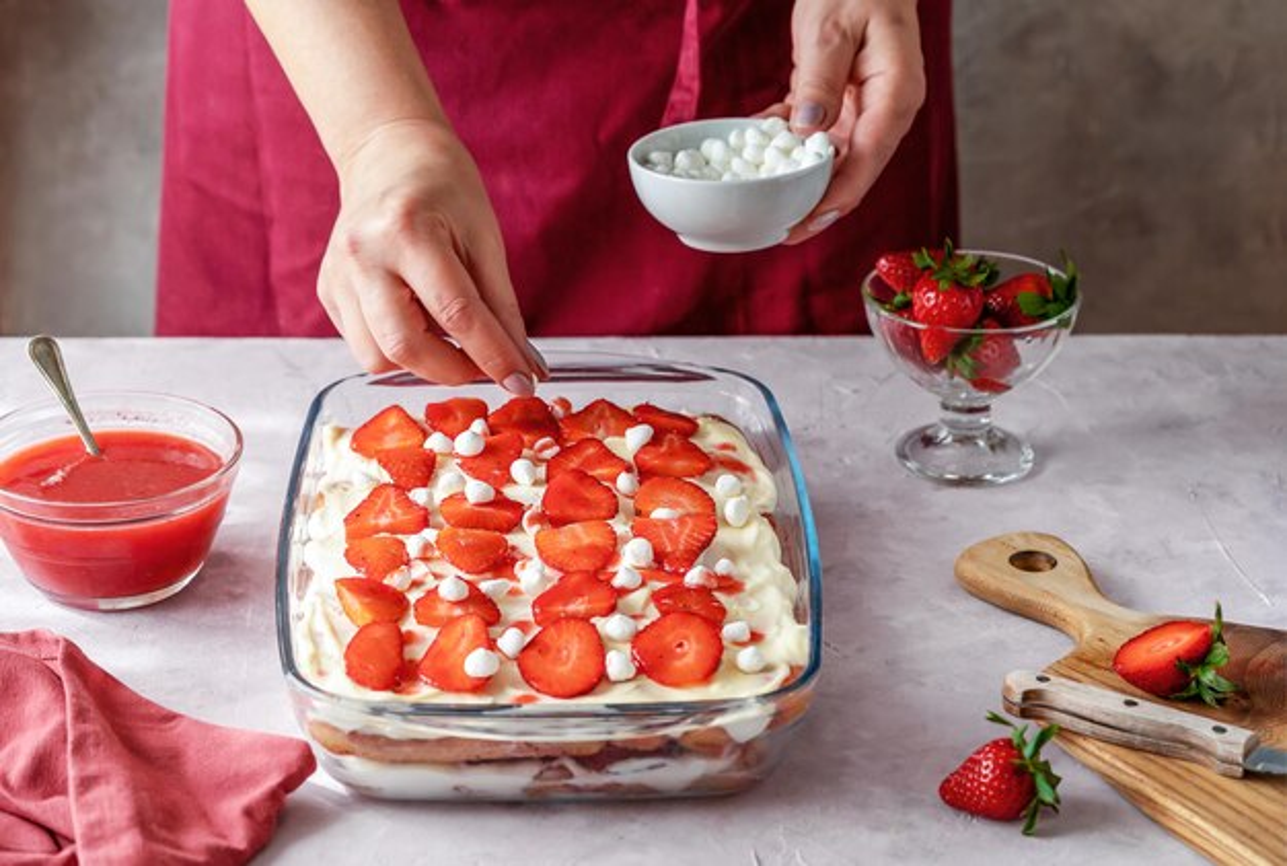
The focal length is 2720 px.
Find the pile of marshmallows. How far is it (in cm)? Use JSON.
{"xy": [745, 155], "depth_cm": 138.9}
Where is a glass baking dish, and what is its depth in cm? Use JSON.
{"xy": [558, 727], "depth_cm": 112.6}
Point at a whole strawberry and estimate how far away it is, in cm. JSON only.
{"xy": [948, 299], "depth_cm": 137.4}
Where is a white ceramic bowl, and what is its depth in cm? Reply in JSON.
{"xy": [722, 198], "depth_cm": 134.6}
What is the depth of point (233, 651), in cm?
127.7
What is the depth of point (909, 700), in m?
1.246
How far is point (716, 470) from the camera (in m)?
1.340
